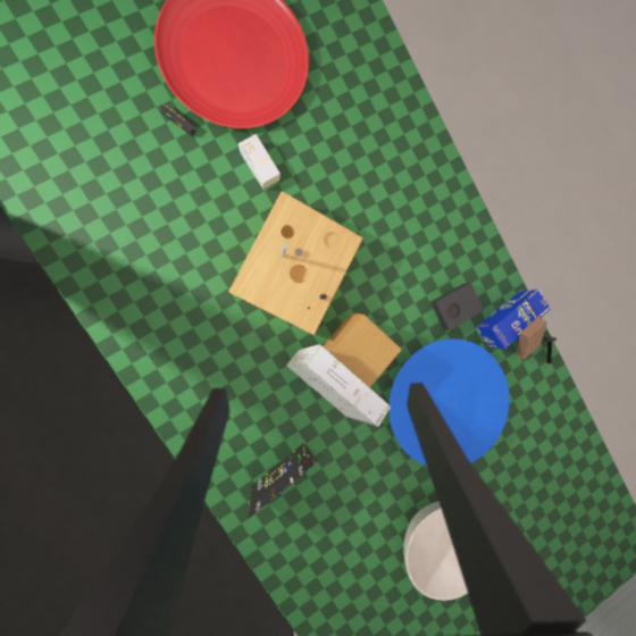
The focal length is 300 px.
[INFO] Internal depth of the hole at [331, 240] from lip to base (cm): 0.5 cm
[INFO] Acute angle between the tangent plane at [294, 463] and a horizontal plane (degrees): 90°
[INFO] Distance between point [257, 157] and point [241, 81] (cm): 13.0 cm
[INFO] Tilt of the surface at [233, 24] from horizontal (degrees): 0°
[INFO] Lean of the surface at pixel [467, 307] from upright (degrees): 90°
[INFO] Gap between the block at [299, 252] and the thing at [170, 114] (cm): 16.2 cm
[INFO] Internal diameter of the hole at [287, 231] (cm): 2.0 cm
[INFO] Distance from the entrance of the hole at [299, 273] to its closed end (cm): 1.4 cm
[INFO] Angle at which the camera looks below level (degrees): 81°
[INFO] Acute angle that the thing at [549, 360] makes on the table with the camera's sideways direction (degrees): 90°
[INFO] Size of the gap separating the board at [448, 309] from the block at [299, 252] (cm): 16.8 cm
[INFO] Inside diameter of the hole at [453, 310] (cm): 2.6 cm
